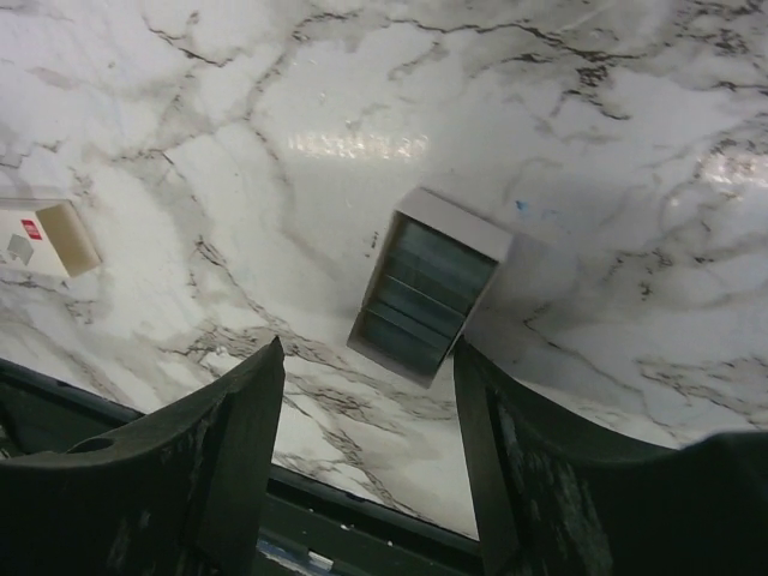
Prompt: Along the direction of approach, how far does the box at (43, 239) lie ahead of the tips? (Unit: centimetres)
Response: 5.7

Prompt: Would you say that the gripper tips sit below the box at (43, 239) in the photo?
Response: yes

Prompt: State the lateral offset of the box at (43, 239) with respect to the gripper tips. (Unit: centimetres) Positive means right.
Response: -13.2

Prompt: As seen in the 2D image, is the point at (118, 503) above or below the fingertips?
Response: below

